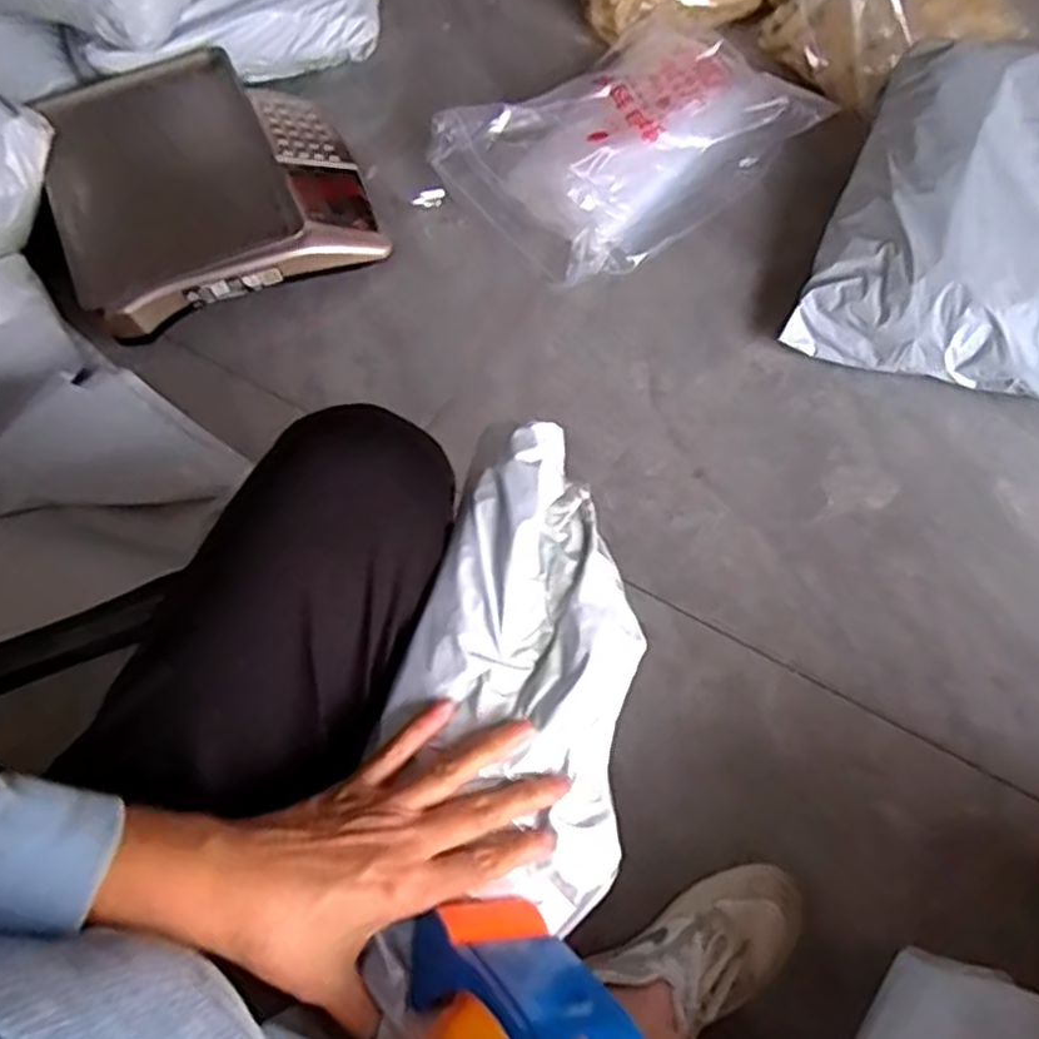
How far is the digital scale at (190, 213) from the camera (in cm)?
97.8
